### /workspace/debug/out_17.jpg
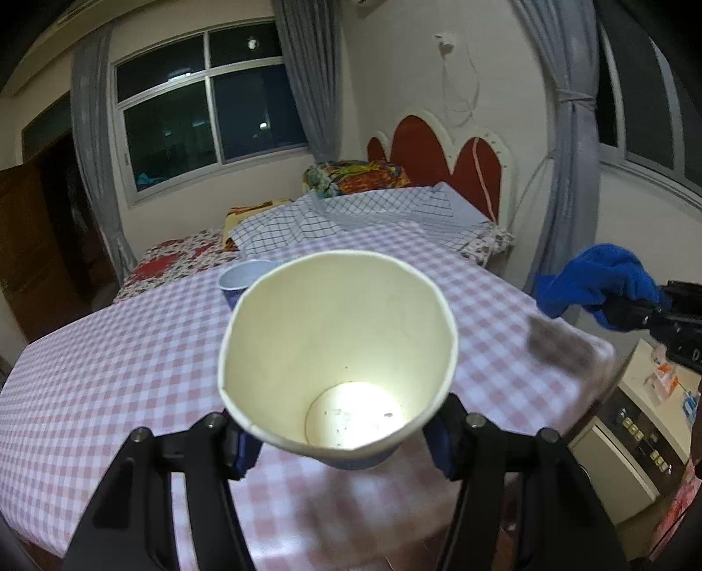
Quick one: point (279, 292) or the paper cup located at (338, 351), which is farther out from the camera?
the paper cup located at (338, 351)
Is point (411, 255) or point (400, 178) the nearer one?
Closer: point (411, 255)
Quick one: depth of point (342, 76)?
Depth: 1763 millimeters.
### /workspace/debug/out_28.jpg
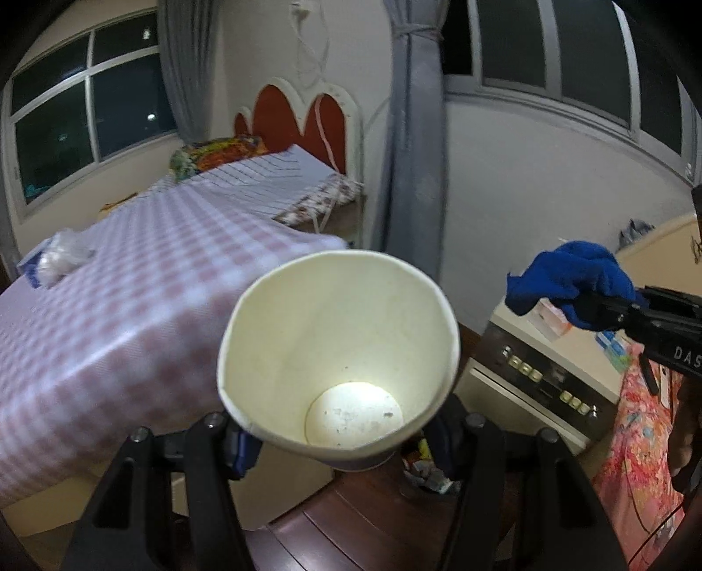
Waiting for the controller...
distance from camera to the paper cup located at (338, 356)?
The depth is 123 millimeters.
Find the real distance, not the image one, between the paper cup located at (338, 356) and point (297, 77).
roughly 1538 millimeters
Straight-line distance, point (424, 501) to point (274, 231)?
It comes to 817 millimeters.
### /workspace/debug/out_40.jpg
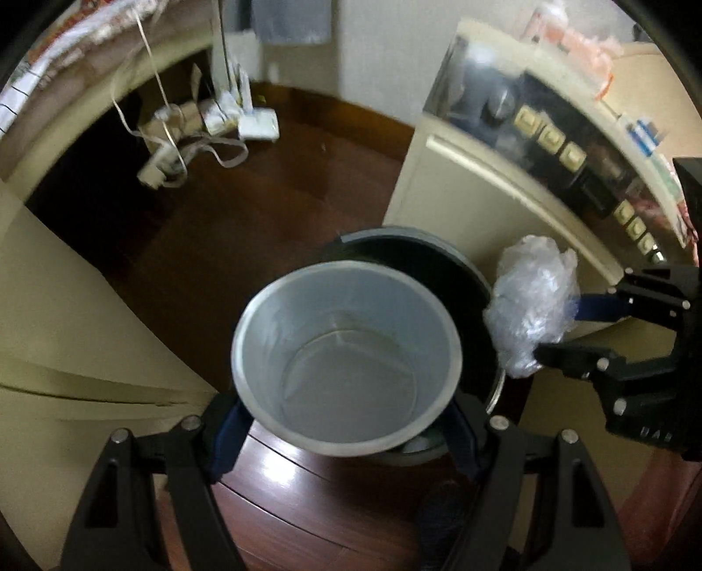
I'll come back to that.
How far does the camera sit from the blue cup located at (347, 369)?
Its depth is about 125 millimeters.
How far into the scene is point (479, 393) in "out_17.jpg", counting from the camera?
Its depth is about 196 millimeters.
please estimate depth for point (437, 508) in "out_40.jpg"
378 millimeters from the camera.
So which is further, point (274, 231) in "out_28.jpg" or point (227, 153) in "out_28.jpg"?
Point (227, 153) in "out_28.jpg", I'd say.
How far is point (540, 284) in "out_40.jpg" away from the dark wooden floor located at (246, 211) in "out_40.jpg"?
I'd say 579 millimeters.
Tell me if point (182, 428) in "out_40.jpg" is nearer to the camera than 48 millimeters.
No
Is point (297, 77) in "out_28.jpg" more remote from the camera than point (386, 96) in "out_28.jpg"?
Yes
